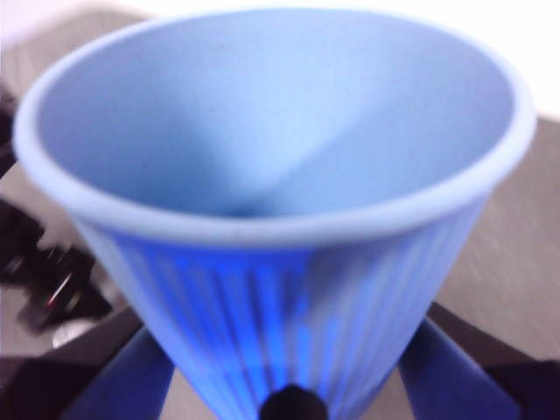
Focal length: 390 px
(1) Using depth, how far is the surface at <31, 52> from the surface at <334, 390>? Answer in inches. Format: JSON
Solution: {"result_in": 33.4}
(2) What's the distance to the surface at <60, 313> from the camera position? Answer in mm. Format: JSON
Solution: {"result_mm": 336}
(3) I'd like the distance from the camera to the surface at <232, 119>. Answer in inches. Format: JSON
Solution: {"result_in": 4.3}
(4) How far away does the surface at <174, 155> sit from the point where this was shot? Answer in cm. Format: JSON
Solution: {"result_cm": 10.4}
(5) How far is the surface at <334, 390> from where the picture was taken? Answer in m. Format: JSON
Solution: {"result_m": 0.079}
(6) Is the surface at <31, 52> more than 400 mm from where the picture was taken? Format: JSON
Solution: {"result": true}
